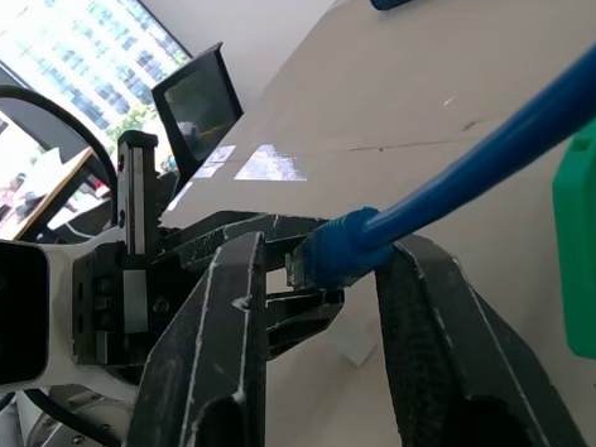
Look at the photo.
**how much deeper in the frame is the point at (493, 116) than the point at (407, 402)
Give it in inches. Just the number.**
10.6

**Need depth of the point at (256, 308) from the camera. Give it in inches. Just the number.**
2.8

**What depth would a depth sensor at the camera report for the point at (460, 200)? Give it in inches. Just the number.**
2.6

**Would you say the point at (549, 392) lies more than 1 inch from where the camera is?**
yes

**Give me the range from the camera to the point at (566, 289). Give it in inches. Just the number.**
6.3

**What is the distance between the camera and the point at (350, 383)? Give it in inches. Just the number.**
10.5

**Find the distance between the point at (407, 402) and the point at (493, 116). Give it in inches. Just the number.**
12.2

